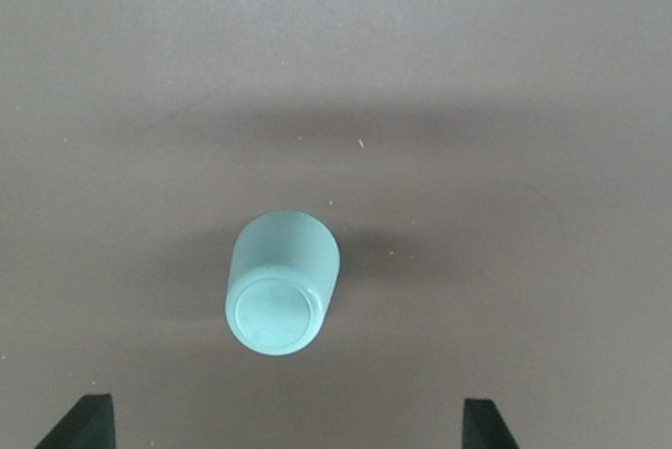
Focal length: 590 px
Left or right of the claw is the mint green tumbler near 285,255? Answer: left
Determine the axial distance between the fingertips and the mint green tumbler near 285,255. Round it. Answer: about 8in
